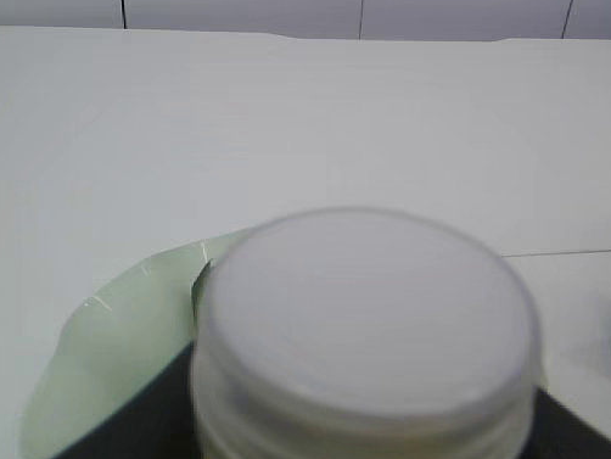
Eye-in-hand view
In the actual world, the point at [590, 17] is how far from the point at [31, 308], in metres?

1.031 metres

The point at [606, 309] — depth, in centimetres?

39.8 centimetres

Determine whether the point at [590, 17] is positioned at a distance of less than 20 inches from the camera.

nope

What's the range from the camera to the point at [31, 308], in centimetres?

37.7 centimetres

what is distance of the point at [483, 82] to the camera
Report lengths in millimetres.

800 millimetres

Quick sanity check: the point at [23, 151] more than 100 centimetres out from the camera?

nope

